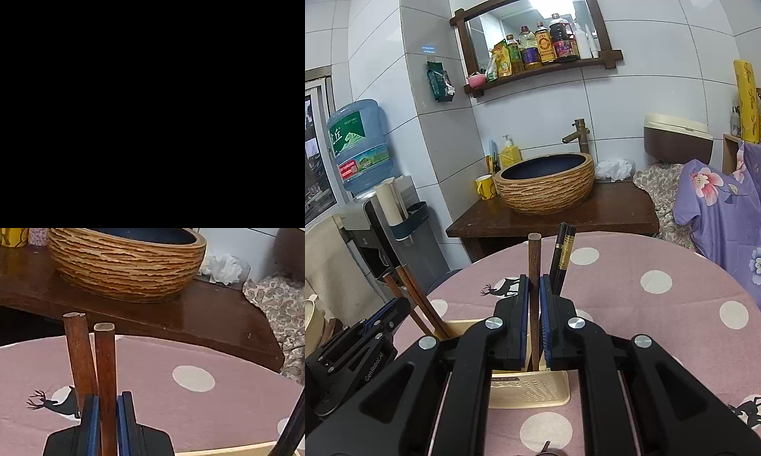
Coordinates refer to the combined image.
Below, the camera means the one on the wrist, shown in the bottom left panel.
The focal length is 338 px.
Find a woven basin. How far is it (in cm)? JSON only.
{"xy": [127, 251], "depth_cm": 64.0}
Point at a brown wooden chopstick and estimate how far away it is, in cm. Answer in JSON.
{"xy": [106, 367], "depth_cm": 11.8}
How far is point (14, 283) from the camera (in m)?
0.720
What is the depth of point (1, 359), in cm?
47.7
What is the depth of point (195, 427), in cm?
41.9
